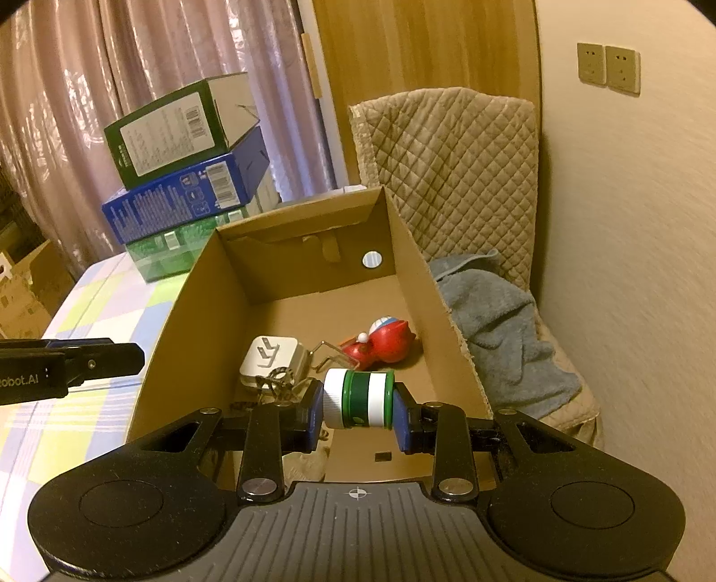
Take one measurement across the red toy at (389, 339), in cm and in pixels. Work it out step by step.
Actual span ≈ 5.9 cm
Opposite edges: (358, 362), (408, 326)
Span in the image = sqrt((408 - 358)^2 + (362 - 326)^2) = 62 px
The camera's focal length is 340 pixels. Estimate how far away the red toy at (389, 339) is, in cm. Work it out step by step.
Distance from the camera = focal length * actual span / span in the image = 340 * 5.9 / 62 = 32.4 cm
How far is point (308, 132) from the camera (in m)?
1.349
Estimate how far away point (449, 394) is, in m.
0.239
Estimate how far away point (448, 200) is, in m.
0.683
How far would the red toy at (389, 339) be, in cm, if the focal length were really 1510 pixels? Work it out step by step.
Distance from the camera = focal length * actual span / span in the image = 1510 * 5.9 / 62 = 143.7 cm
